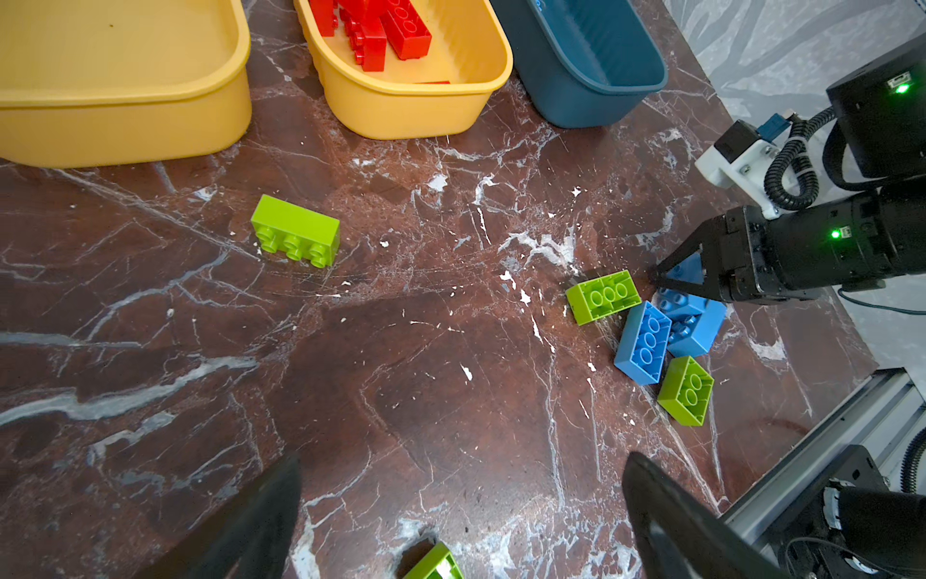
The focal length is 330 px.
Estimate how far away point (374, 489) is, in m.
0.203
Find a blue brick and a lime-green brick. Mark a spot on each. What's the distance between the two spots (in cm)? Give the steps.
Blue brick: pixel (644, 338), depth ~ 28.9 cm
Lime-green brick: pixel (686, 391), depth ~ 28.7 cm
Difference in the image plane ~ 5.6 cm
Depth difference = 28.9 - 28.7 = 0.2 cm
Straight-line distance = sqrt(difference in the image plane**2 + depth difference**2) = sqrt(5.6**2 + 0.2**2) = 5.6 cm
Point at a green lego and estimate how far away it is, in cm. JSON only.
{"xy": [291, 227], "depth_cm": 20.6}
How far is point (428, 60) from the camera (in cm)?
33.4
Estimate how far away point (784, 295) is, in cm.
25.6
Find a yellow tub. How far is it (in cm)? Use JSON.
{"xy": [111, 107], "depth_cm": 16.9}
